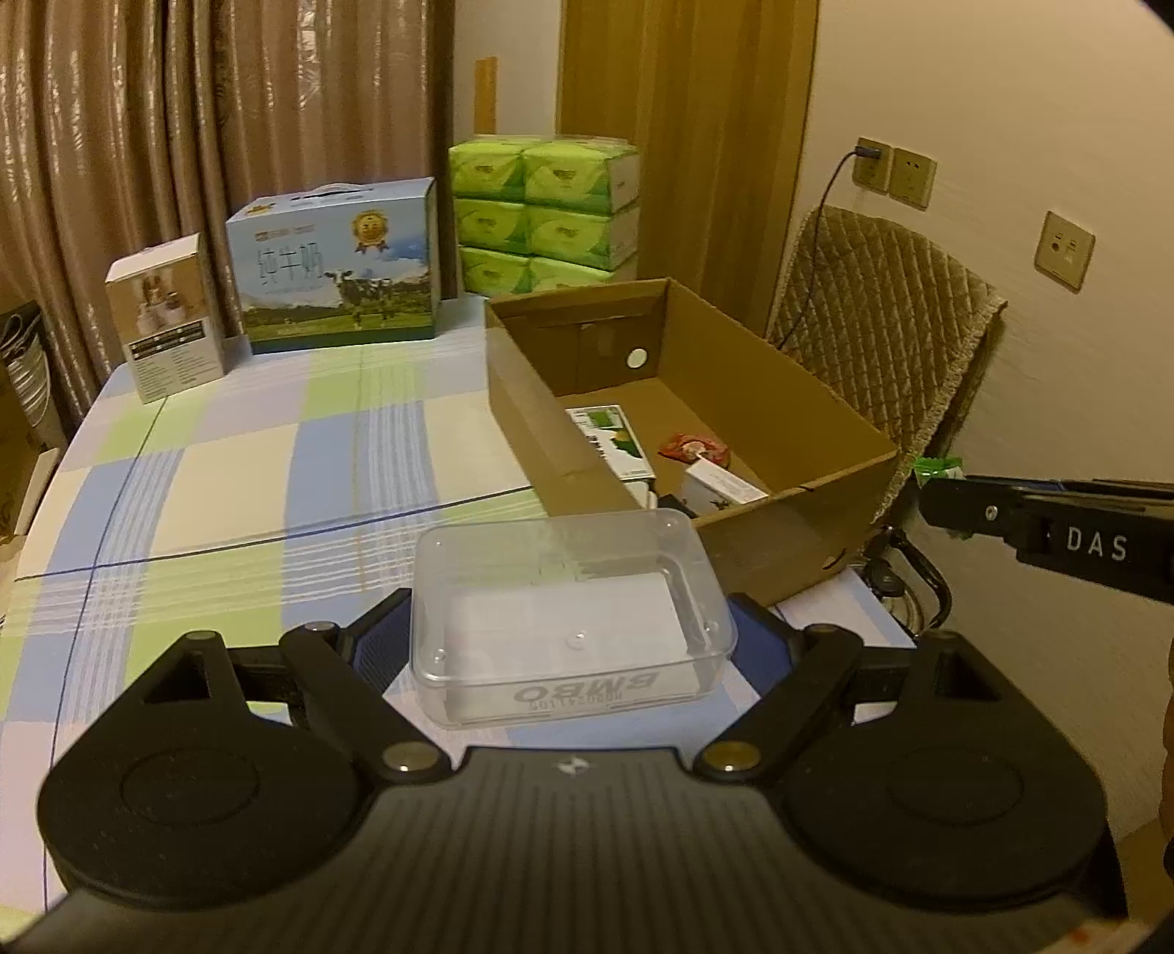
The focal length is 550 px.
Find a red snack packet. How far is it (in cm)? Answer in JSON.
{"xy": [682, 448], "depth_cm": 53.7}
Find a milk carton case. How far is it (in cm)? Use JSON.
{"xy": [332, 263], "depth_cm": 62.5}
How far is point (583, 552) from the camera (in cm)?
14.9
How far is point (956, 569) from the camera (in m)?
0.79
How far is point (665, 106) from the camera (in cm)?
74.4
